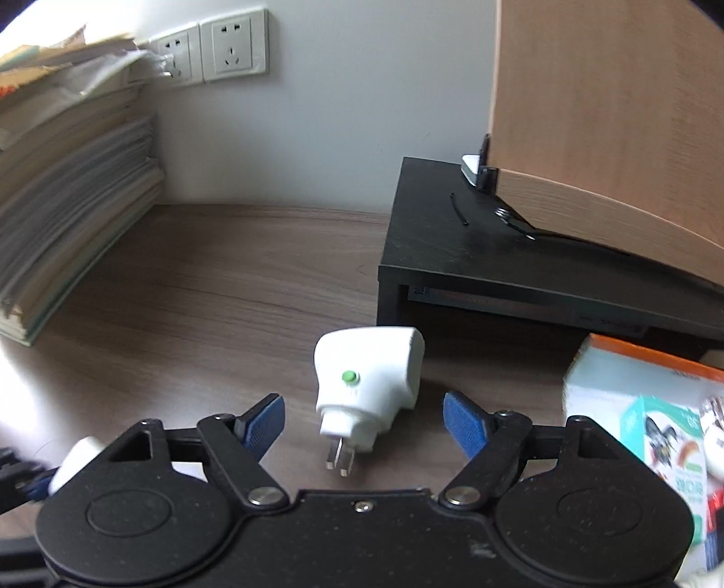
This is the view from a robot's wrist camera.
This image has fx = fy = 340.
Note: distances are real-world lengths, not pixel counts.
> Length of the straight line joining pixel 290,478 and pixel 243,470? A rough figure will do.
About 121 millimeters
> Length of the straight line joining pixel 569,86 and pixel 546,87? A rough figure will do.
About 19 millimeters
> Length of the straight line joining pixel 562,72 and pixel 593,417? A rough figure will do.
About 243 millimeters
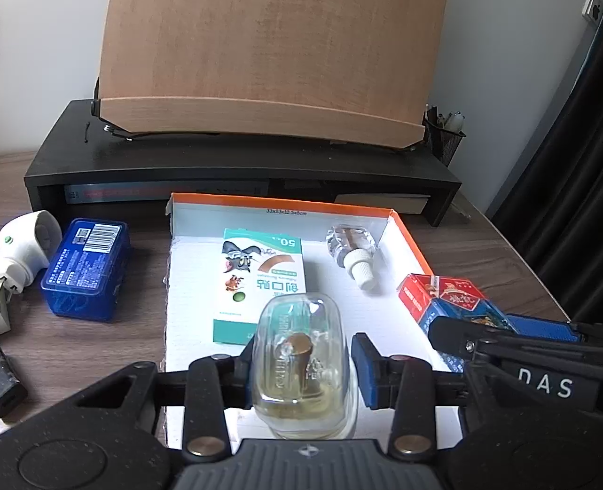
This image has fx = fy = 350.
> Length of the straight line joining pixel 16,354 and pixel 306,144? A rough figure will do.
About 353 millimeters
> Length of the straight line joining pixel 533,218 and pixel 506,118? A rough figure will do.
About 275 millimeters
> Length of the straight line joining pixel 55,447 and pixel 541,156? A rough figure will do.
About 931 millimeters
